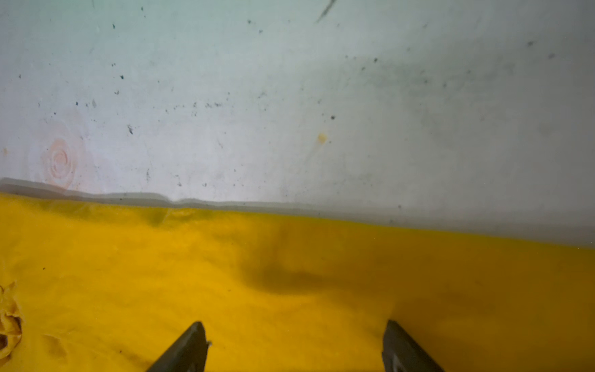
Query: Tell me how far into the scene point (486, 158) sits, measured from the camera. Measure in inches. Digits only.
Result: 3.3
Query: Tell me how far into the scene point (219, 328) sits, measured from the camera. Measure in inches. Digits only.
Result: 4.9
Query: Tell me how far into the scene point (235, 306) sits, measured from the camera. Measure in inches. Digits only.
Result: 4.7
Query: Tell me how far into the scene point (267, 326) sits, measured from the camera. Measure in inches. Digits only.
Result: 4.5
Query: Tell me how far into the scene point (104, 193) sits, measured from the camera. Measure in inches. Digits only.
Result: 6.3
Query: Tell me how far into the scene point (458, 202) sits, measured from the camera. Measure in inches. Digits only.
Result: 3.4
